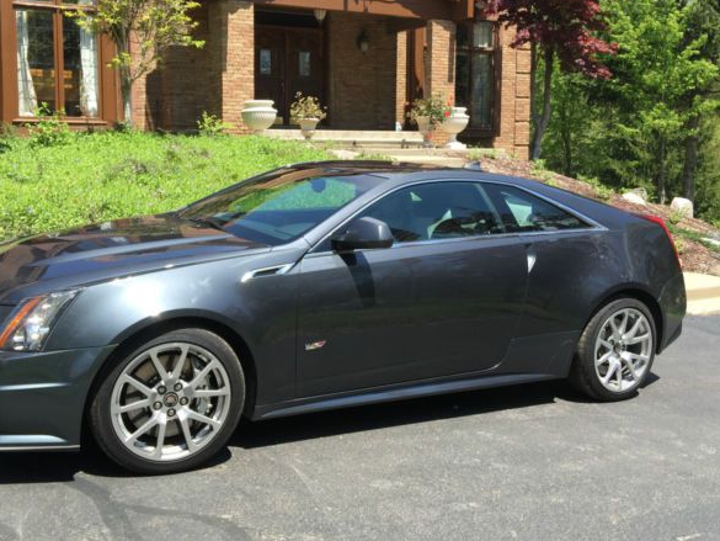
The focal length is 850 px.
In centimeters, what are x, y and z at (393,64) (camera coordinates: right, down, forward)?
(80, -498, 2037)

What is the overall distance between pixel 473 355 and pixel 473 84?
56.9 ft

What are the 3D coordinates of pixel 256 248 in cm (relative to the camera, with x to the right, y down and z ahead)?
(-54, -12, 442)

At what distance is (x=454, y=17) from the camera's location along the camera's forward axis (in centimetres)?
1875

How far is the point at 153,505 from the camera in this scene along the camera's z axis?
3.73 meters

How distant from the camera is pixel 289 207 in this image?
16.6ft

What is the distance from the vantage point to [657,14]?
2369cm

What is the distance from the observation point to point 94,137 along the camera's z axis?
562 inches

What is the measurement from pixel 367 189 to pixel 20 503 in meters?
2.46

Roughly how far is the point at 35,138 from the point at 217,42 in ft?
14.4

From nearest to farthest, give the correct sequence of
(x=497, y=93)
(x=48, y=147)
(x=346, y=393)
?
(x=346, y=393) < (x=48, y=147) < (x=497, y=93)

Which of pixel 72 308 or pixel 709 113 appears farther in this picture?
pixel 709 113

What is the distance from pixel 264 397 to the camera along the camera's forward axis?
433 cm

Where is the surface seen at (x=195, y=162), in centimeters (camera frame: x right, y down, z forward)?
(-229, -150, 1160)

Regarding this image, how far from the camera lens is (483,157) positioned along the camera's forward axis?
16349mm

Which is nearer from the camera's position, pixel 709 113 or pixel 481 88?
pixel 481 88

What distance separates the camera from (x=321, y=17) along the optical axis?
18794 millimetres

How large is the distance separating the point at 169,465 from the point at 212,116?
528 inches

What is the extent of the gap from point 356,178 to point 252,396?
61.1 inches

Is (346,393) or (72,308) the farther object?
(346,393)

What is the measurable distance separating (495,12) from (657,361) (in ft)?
43.6

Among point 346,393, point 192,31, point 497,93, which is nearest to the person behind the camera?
point 346,393

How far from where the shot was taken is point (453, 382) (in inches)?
197
